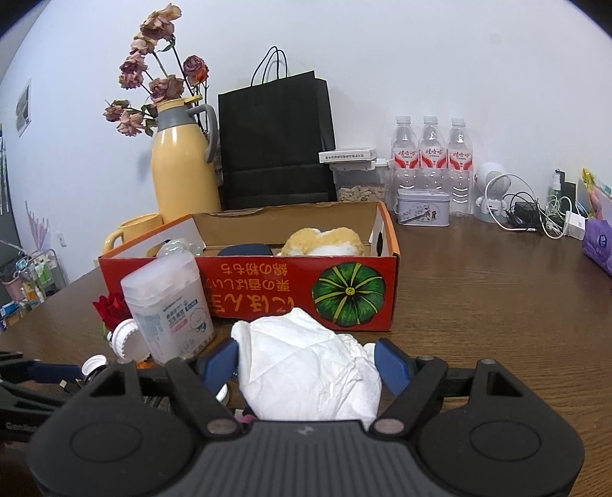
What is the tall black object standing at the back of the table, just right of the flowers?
It is a black shopping bag with handles.
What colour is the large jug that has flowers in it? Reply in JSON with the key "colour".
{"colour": "yellow"}
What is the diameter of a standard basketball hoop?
About 46 cm (18 inches)
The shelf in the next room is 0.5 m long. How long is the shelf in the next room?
The shelf in the next room is 0.5 m long.
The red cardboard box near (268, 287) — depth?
24.0 centimeters
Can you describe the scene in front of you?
A dark wooden table is cluttered with objects in front of a pale wall. My gripper is in the foreground with a crumpled white cloth or tissue between its fingers, and behind it are a white plastic container and an open red box. Further back are a yellow jug of flowers, a black bag, clear bottles and some cables.
